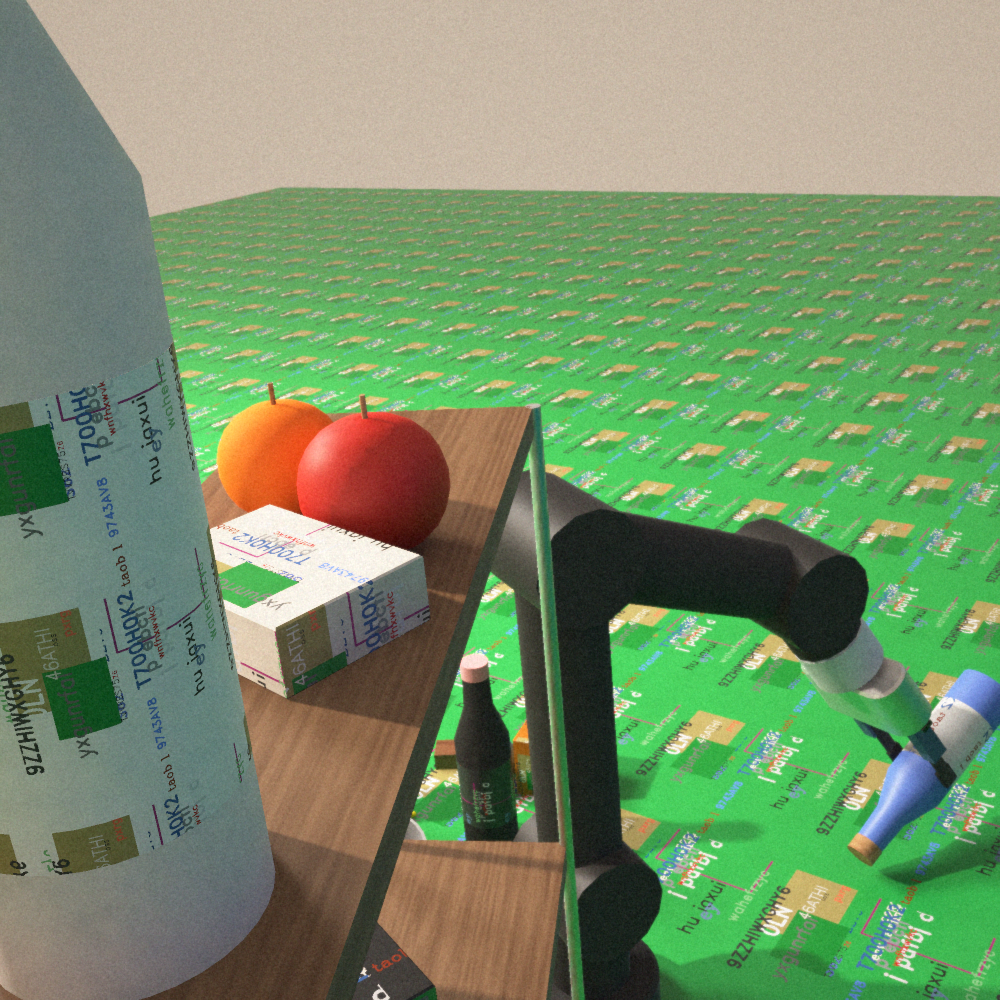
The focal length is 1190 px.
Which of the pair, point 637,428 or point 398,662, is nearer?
point 398,662

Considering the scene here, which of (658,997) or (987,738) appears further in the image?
(987,738)

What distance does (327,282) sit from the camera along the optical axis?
4.323 metres

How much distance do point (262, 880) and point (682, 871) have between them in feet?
3.359

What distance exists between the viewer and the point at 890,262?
3.856m

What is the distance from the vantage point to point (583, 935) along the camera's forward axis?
3.286ft

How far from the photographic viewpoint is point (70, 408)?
0.238m

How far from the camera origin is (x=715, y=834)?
1.308 m

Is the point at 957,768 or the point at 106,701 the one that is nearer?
the point at 106,701

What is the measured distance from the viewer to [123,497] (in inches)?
9.86

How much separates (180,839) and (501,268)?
4.118m

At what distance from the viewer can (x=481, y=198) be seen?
234.80 inches

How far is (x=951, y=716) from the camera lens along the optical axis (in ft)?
4.058

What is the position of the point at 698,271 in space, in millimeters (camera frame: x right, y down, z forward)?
(664, -764, 3972)

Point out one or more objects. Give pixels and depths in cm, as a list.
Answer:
- box (311, 596): 41.9 cm

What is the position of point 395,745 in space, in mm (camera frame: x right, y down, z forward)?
(-33, 78, 378)

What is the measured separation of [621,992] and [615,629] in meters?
0.736

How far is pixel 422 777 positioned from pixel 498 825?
0.938 metres
